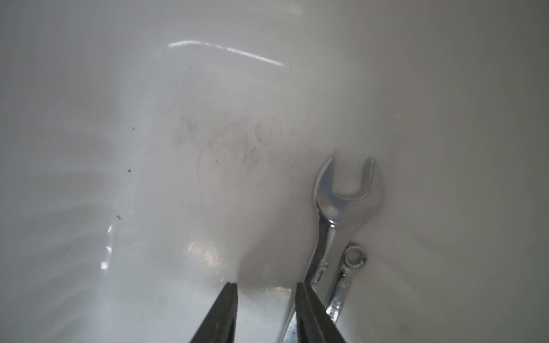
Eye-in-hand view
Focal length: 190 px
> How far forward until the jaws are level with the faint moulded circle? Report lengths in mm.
26 mm
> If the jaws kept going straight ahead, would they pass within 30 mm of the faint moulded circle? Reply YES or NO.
NO
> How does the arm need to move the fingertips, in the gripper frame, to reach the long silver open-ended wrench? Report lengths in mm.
37 mm to the right / 29 mm up / 17 mm forward
